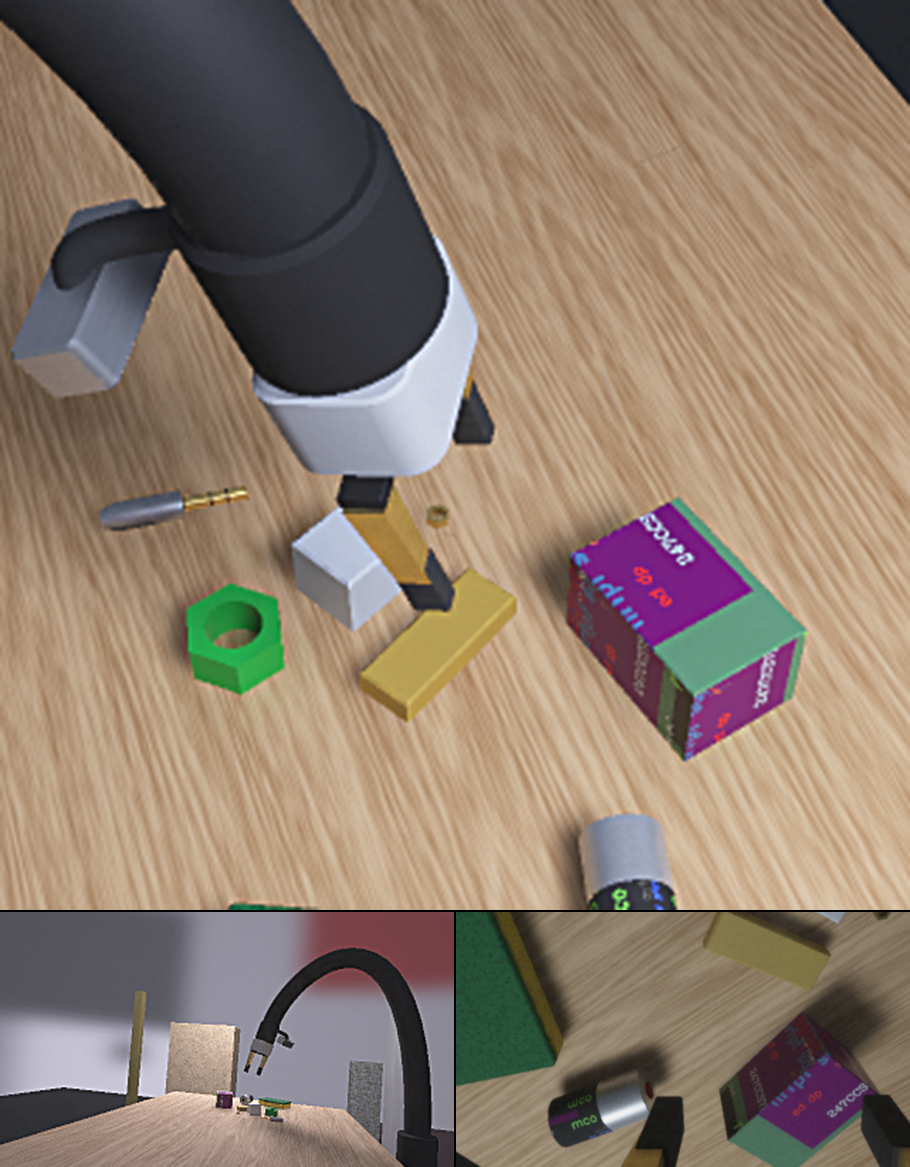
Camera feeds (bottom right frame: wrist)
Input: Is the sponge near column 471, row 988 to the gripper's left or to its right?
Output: left
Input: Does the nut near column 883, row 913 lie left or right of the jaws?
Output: right
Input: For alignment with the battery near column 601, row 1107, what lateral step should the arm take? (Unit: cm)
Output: 9.6 to the left
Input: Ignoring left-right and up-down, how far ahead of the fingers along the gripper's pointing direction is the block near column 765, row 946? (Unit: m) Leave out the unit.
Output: 0.105
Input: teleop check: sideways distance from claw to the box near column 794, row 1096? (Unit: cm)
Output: 2.1 to the right
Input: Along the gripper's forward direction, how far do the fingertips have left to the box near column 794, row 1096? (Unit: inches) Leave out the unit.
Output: 3.7
